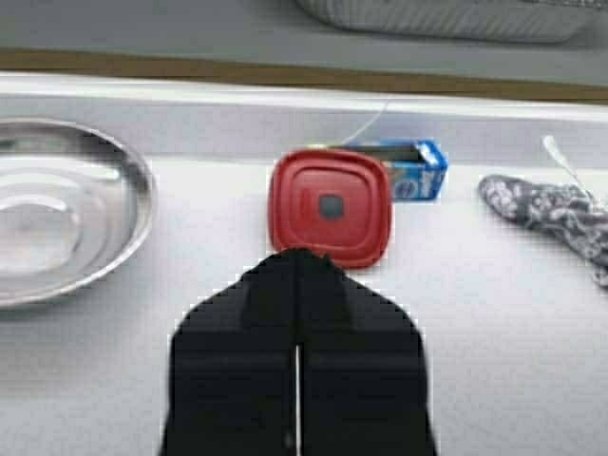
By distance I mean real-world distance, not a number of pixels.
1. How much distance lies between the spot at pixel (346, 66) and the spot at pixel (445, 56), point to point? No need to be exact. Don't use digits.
eight centimetres
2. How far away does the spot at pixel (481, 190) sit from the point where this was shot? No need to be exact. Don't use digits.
eighty-two centimetres
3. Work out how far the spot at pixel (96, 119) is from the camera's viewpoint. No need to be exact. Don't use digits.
seventy centimetres
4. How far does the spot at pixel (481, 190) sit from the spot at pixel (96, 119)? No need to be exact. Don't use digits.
forty-eight centimetres
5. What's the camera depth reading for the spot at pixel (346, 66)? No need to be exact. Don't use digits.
thirty-eight centimetres
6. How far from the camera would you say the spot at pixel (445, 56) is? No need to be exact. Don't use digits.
forty-two centimetres
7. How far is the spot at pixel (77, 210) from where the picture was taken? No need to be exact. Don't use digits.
sixty-seven centimetres
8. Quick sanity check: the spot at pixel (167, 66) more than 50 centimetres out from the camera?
no
